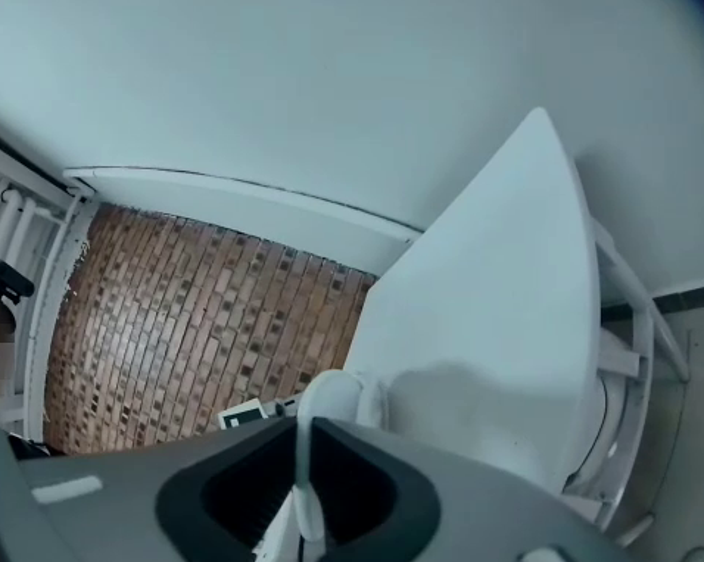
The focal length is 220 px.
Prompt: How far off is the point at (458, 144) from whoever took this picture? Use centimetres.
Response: 33.5 centimetres or so.

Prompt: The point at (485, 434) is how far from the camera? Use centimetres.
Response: Around 13.6 centimetres.

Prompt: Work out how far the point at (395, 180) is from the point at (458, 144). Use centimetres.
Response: About 15.1 centimetres, straight-line.

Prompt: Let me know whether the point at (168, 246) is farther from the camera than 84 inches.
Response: No.

